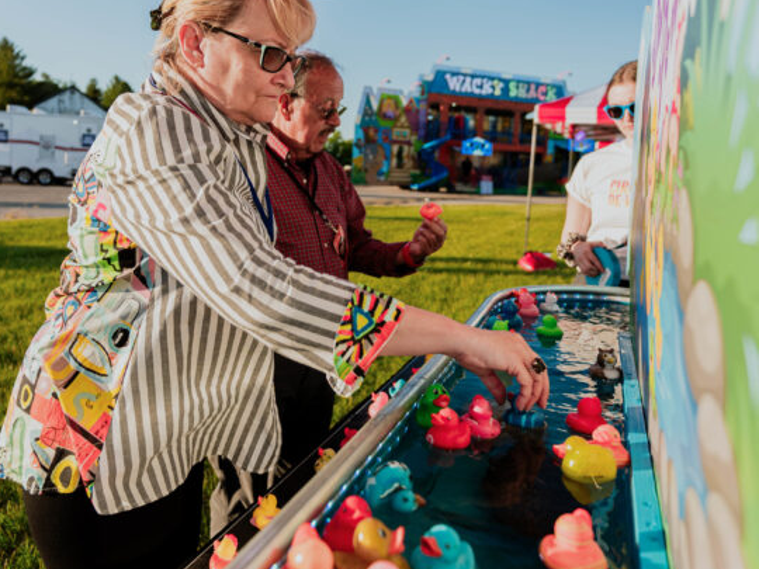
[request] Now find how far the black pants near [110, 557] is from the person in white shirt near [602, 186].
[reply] Roughly 173.2 cm in a straight line.
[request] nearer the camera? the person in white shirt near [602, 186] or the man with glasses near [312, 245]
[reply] The man with glasses.
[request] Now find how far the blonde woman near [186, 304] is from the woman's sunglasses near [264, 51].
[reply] Around 36.3 cm, point to point.
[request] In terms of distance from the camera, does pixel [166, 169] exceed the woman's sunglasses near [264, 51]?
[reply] No.
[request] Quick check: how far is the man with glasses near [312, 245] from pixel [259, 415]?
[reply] That's roughly 54.6 cm.
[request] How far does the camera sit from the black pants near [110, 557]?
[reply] I'd say 109.3 cm.
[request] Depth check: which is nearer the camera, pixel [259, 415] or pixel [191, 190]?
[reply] Pixel [191, 190] is in front.
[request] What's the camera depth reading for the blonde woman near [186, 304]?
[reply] About 102.5 cm.
